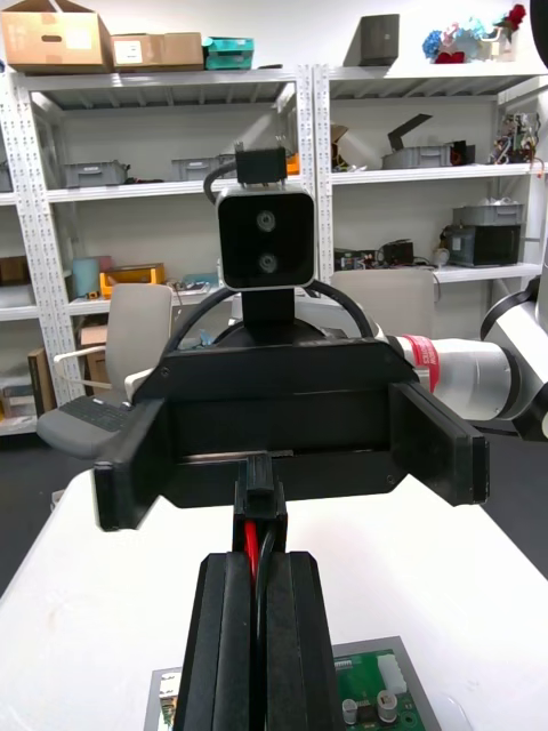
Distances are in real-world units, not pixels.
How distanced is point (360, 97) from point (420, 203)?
32.35 inches

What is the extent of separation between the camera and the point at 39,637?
0.54 m

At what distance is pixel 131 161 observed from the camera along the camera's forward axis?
2.70m

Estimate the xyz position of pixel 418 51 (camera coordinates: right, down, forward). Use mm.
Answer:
(883, -1860, 2638)

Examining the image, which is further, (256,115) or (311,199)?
(256,115)

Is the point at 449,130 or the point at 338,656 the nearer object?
the point at 338,656

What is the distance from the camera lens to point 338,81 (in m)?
2.36

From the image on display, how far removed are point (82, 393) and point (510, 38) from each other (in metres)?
3.00

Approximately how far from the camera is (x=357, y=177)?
252.1cm

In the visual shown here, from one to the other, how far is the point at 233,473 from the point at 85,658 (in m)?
0.47

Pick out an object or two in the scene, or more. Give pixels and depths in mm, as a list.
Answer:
- plug [259, 497]: 119 mm

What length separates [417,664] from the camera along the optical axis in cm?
48.1

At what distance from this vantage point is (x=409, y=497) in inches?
30.79

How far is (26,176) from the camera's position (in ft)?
7.37

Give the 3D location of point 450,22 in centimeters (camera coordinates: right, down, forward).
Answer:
(106.7, -202.7, 262.4)

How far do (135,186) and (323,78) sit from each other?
113.3 cm

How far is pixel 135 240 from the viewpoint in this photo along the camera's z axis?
281.8cm

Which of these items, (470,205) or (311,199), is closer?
(311,199)
